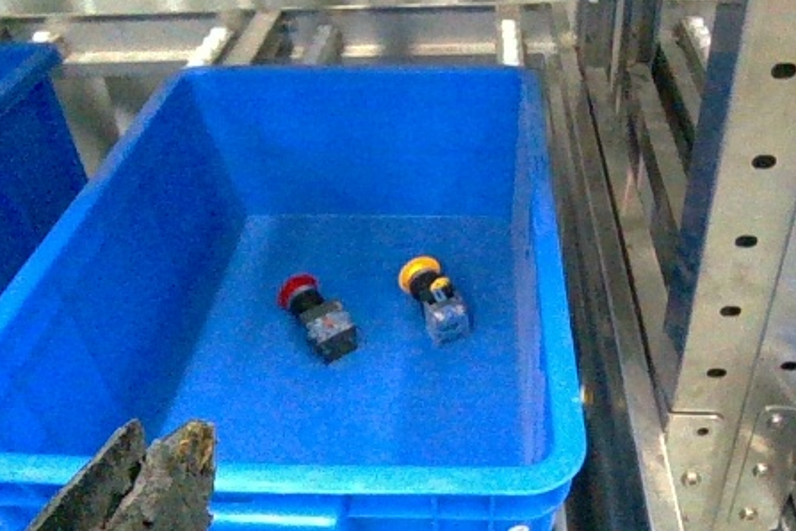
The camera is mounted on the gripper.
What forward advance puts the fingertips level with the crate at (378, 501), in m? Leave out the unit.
0.16
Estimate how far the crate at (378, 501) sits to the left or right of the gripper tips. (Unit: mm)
45 to the left
